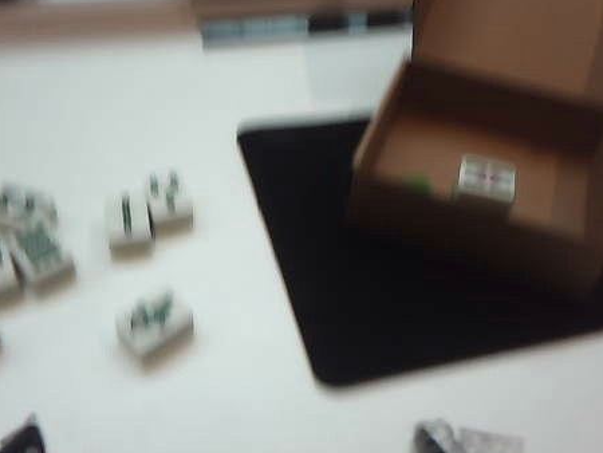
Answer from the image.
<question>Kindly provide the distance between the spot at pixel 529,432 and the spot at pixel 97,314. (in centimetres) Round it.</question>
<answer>Approximately 30 cm</answer>
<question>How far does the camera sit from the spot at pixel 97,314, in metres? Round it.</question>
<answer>Approximately 0.44 m</answer>
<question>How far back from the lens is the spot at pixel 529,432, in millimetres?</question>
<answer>Approximately 404 mm</answer>
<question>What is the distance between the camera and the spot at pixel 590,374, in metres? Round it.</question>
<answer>Approximately 0.44 m</answer>
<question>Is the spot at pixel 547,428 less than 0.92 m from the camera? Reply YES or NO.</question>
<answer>YES</answer>
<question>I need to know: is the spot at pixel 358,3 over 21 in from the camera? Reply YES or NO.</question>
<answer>YES</answer>
